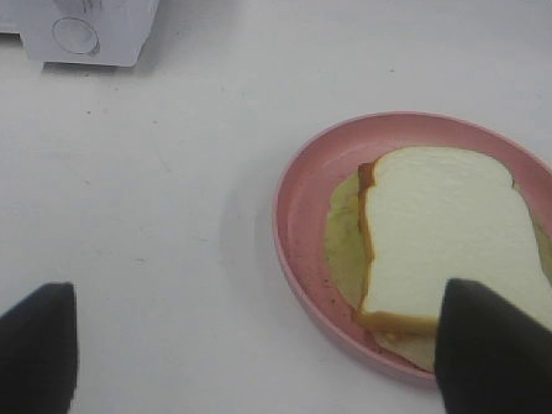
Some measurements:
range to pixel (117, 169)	46.7 centimeters
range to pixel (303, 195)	44.2 centimeters
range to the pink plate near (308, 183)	44.8 centimeters
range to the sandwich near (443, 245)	37.5 centimeters
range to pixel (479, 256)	37.1 centimeters
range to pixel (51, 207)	44.3 centimeters
